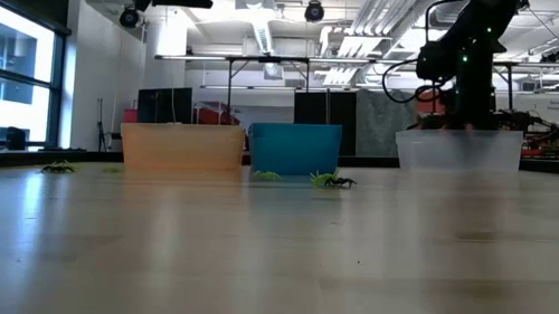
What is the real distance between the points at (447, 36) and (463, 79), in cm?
8.2
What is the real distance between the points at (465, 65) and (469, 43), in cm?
6.8
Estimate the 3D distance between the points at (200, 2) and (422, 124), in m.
0.416
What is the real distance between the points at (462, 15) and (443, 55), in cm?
7.5
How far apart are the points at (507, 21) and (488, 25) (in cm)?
4.4
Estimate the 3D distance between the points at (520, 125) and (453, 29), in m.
0.199
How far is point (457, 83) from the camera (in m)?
0.638
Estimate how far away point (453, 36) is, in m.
0.627
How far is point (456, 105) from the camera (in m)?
0.647
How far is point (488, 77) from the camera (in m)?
0.612
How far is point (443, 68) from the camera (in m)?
0.658
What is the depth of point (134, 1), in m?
0.504
